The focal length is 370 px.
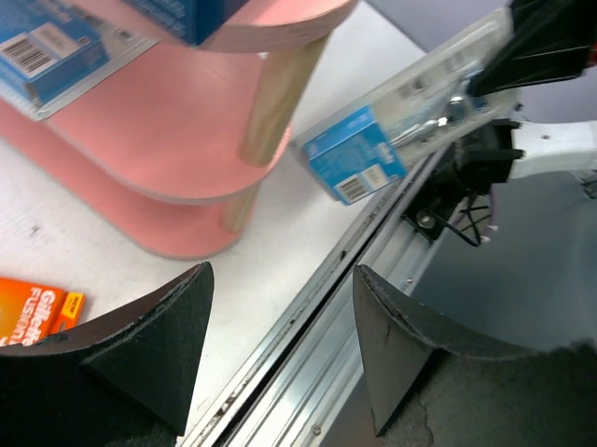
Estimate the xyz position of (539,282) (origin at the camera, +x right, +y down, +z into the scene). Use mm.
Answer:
(412, 93, 615)

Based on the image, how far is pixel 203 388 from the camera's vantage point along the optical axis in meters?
0.42

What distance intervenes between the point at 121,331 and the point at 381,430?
0.07m

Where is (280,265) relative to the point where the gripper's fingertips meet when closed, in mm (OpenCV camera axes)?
(-17, 34, 342)

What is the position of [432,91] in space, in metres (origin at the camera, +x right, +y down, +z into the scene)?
(0.112, -0.113, 0.301)

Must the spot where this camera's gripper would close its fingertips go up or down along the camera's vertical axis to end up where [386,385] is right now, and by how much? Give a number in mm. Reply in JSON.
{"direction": "down", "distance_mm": 24}

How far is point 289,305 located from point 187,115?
0.899 ft

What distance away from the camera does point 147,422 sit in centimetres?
8.4

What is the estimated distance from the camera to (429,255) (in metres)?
0.57

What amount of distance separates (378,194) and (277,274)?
0.22m

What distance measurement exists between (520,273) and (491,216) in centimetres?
10.6

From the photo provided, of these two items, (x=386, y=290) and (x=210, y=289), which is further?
(x=210, y=289)

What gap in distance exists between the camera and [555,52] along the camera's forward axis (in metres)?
0.27

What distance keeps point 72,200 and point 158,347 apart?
16.87 inches

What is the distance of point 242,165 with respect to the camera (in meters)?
0.30

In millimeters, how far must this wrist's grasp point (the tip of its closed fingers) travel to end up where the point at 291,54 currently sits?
120

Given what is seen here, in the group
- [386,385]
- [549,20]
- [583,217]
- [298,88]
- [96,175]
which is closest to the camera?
[386,385]

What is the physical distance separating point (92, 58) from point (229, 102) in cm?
10.9

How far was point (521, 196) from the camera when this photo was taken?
0.67m

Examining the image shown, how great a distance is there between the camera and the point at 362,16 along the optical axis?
702 millimetres

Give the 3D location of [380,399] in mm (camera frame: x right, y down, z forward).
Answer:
(23, 48, 101)

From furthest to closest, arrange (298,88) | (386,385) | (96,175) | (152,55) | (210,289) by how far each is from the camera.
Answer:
1. (96,175)
2. (152,55)
3. (298,88)
4. (210,289)
5. (386,385)

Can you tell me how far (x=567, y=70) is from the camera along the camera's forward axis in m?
0.28

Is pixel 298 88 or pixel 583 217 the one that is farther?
pixel 583 217

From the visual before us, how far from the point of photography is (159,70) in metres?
0.31

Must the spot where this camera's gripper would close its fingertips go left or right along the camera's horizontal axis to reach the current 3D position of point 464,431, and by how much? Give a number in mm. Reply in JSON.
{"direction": "right", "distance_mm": 31}

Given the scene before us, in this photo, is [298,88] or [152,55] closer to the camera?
[298,88]
